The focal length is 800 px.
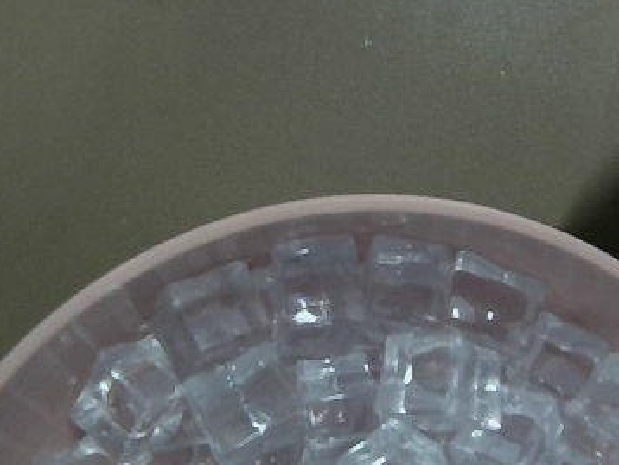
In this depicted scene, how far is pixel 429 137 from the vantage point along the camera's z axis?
26.1cm

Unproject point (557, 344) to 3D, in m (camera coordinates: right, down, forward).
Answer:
(0.062, 0.028, 0.197)

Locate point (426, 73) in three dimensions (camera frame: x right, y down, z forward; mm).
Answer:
(39, -53, 261)

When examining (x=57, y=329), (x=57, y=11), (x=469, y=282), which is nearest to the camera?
(x=57, y=329)

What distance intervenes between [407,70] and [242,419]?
0.411 ft

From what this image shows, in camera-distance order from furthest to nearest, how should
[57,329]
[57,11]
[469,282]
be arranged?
[57,11], [469,282], [57,329]

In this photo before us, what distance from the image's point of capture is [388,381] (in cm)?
19.9

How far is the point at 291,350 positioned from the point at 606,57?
151 millimetres

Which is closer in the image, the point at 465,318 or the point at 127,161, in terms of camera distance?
the point at 465,318

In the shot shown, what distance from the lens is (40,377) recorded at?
0.172 meters

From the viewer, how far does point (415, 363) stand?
0.198 m

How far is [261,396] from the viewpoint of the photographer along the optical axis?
0.203m

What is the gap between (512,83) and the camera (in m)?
0.262

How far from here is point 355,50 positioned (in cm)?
26.0

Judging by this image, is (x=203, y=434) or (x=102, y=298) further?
(x=203, y=434)

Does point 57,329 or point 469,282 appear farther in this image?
point 469,282

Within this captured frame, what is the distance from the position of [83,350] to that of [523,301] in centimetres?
10.4

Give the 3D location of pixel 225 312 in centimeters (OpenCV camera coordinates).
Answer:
(-2.0, 1.9, 19.4)

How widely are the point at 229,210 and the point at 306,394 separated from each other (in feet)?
0.256

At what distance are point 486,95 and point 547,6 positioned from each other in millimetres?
37

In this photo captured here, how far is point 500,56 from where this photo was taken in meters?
0.262

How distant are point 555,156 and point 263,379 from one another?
12.8 cm

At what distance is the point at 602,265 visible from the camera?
16.8 centimetres
